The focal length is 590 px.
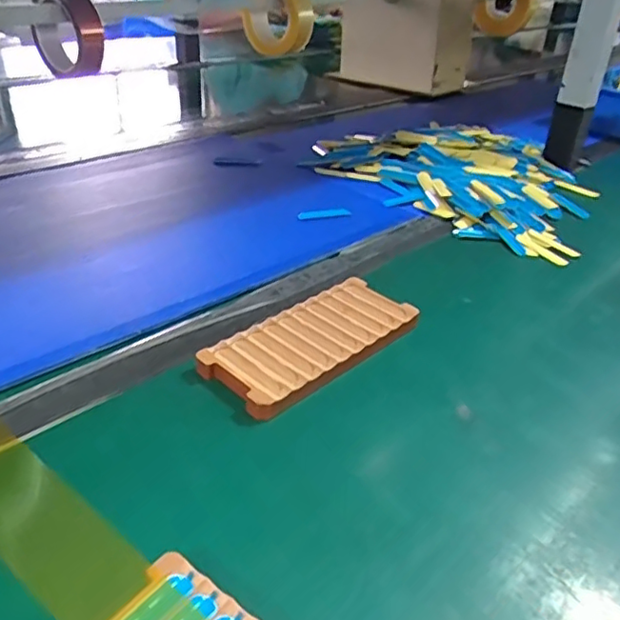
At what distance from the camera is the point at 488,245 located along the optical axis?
0.640 metres

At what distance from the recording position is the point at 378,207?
727 millimetres

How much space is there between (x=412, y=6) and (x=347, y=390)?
3.399ft

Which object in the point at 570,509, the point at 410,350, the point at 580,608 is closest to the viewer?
the point at 580,608

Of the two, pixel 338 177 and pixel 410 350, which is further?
pixel 338 177

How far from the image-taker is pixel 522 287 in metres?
0.574

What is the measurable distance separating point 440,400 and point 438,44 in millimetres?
1056

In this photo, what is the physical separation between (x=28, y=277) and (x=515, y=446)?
0.609 metres

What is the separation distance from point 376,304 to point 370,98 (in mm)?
858

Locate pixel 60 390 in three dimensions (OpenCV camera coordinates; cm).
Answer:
(-17.1, 5.5, 40.5)

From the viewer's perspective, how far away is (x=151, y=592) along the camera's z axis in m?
0.275

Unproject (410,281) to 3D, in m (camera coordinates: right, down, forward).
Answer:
(0.097, -0.027, 0.568)

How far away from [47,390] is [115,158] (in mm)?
485

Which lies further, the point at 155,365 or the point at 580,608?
the point at 155,365

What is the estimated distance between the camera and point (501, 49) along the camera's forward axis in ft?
7.708

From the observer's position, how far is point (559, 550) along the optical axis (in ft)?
1.077

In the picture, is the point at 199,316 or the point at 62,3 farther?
the point at 62,3

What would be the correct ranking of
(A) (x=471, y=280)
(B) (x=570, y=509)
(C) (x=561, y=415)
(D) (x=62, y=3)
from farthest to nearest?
(D) (x=62, y=3)
(A) (x=471, y=280)
(C) (x=561, y=415)
(B) (x=570, y=509)

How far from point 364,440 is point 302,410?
0.149ft

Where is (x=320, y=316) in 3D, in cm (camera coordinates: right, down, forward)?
(0.9, 0.5, 48.5)

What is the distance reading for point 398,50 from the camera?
129.5cm

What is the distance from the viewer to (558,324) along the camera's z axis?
525 millimetres

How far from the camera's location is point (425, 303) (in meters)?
0.547
